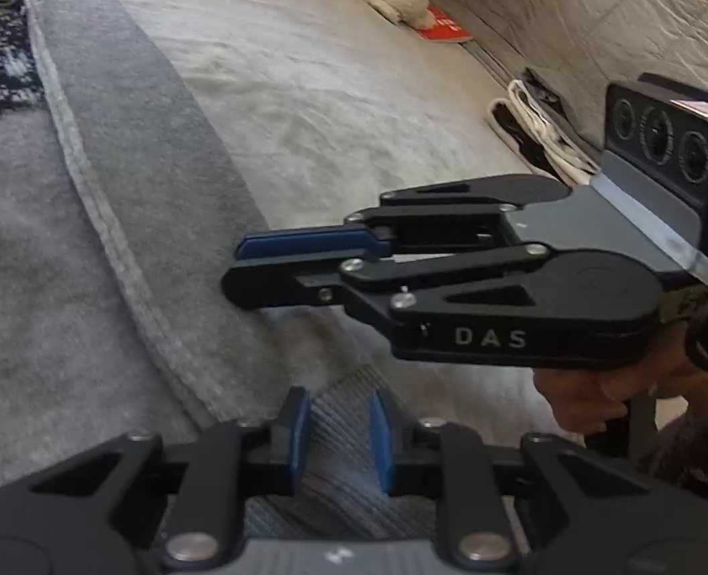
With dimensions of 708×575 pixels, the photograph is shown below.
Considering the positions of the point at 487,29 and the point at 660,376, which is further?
the point at 487,29

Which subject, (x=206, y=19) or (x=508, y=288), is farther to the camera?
(x=206, y=19)

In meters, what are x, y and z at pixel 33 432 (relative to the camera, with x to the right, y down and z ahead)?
(-0.082, 0.038, 0.106)

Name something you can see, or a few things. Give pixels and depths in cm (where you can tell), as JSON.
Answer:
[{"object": "red book", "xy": [444, 30], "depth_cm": 84.7}, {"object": "ribbed hem", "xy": [335, 480]}]

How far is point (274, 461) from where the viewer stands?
0.094 m

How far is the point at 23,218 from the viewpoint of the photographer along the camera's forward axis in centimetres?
14.1

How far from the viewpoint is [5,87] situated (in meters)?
0.168

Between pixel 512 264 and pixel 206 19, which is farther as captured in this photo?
pixel 206 19

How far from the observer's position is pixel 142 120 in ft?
0.671

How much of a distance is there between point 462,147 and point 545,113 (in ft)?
0.670

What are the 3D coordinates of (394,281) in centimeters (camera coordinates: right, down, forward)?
(1.2, -0.2, 15.2)

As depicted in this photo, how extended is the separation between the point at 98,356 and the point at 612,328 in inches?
5.81

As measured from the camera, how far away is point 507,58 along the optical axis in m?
0.909

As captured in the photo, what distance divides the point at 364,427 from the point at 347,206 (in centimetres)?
14.2

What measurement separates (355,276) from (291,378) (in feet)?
0.138

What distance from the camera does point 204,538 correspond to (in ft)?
0.197

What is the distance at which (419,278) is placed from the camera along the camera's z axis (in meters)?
0.152

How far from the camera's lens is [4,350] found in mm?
113
